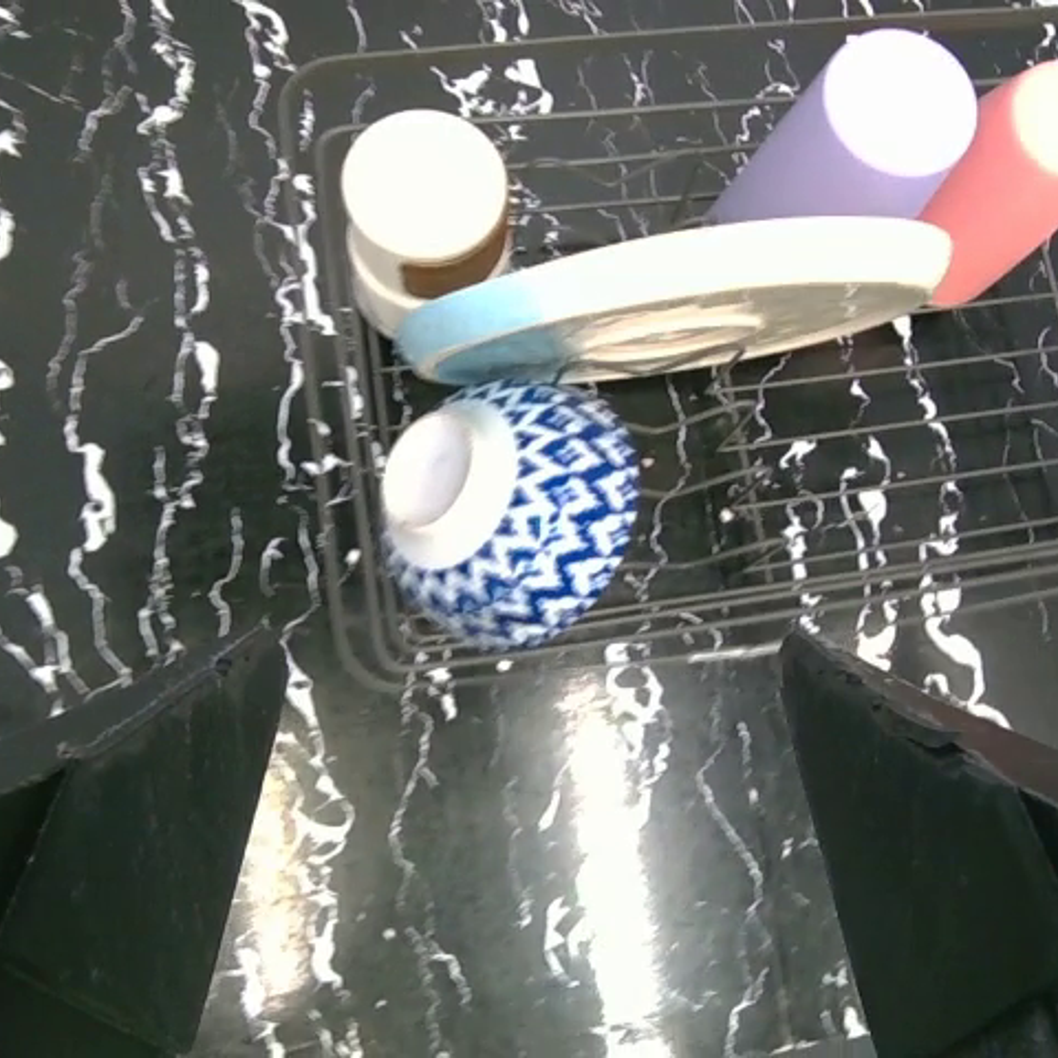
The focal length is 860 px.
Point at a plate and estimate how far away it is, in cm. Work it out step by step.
Position in the image: (668, 325)
Edges: (397, 348), (949, 256)
Size in the image = √((949 − 397)² + (348 − 256)²) = 560 px
True size ≈ 18.8 cm
Depth = focal length × true size ÷ size in the image = 860 × 18.8 ÷ 560 = 28.9 cm
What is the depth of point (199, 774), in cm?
11.2
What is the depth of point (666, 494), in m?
0.44
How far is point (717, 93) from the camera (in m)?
0.48
